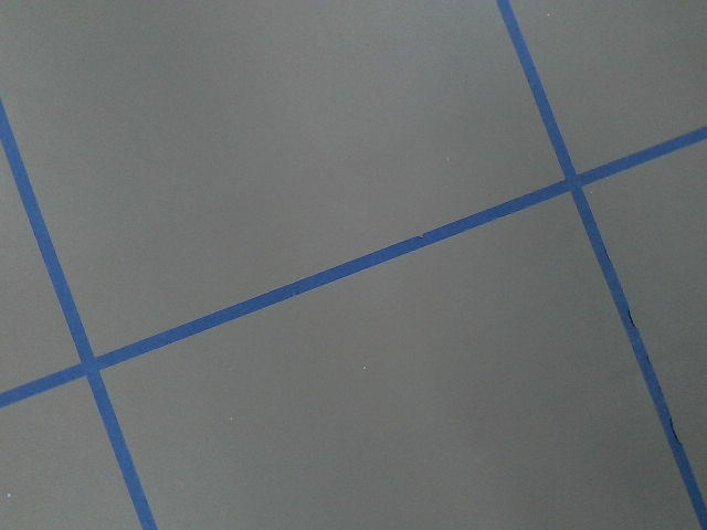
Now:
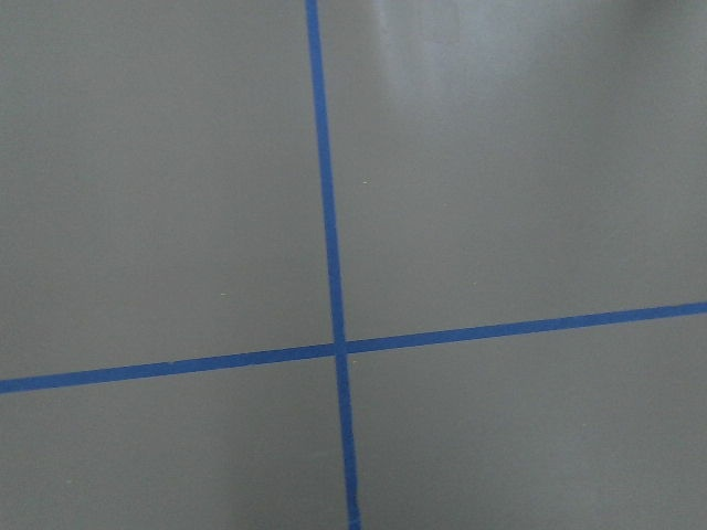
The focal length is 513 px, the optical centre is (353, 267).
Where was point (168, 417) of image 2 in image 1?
[433, 288]
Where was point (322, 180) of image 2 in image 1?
[509, 23]
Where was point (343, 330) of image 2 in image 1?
[571, 165]
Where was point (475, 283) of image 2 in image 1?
[685, 85]
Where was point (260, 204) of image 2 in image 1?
[457, 63]
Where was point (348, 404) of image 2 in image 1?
[597, 234]
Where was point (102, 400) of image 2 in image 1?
[368, 286]
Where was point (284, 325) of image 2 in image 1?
[514, 173]
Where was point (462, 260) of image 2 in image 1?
[666, 66]
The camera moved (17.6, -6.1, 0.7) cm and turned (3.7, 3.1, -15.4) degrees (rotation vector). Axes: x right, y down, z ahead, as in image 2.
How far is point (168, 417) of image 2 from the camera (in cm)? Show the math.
In image 1: (433, 288)
Lens distortion: small
Without the rotation = (433, 288) rotated by (-3.7, -3.1, 15.4) degrees = (393, 338)
Disparity in x = 393 - 168 = 225 px
Pixels from centre = 393 - 353 = 40 px
Depth = (focal length · move right - pixels from centre · move ahead) / disparity = (513 · 17.6 - 40 · 0.7) / 225 = (9028.8 - 28) / 225 = 9000.8 / 225 = 40.0 cm
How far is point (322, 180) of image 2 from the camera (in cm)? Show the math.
In image 1: (509, 23)
Lens distortion: small
Without the rotation = (509, 23) rotated by (-3.7, -3.1, 15.4) degrees = (528, 110)
Disparity in x = 528 - 322 = 206 px
Pixels from centre = 528 - 353 = 175 px
Depth = (focal length · move right - pixels from centre · move ahead) / disparity = (513 · 17.6 - 175 · 0.7) / 206 = (9028.8 - 122.5) / 206 = 8906.3 / 206 = 43.2 cm
